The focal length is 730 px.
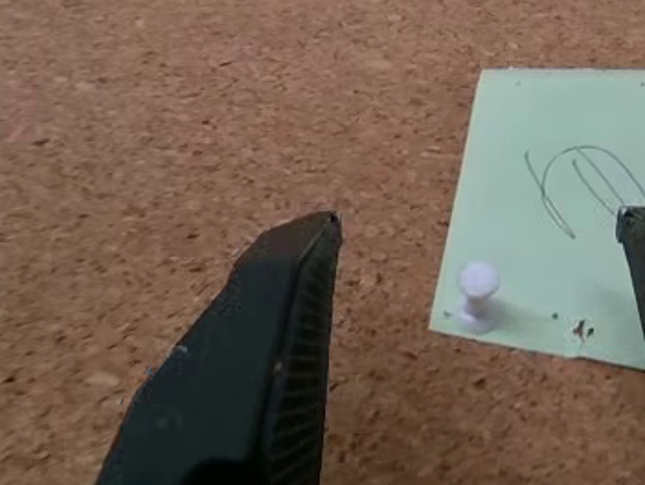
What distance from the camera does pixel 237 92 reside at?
0.546 feet

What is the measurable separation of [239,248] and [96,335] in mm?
28

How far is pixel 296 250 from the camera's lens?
94mm

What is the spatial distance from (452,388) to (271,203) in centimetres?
5.1

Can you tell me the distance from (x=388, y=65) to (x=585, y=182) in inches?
2.23

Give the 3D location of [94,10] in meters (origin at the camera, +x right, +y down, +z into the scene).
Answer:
(-0.059, -0.061, 0.192)

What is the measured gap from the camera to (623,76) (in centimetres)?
16.3

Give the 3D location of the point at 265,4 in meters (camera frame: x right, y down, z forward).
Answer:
(-0.015, -0.064, 0.191)

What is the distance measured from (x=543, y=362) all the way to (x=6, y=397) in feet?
0.28

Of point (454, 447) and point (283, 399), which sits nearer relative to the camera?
point (283, 399)

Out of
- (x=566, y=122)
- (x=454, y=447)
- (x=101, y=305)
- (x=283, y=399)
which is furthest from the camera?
(x=566, y=122)

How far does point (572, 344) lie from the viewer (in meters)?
0.12

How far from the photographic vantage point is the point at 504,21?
0.18 m

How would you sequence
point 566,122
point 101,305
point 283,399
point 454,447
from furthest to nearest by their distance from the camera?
point 566,122
point 101,305
point 454,447
point 283,399

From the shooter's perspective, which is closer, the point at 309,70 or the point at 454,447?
the point at 454,447

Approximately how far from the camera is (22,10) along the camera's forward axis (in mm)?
193

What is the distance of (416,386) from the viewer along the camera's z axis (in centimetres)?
11.6

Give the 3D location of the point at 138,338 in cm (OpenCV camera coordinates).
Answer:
(-3.0, 1.5, 12.4)

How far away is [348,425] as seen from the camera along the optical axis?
4.42 inches

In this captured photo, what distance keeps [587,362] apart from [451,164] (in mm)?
51

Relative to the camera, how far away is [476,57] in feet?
0.56

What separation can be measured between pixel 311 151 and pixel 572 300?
6.1 centimetres
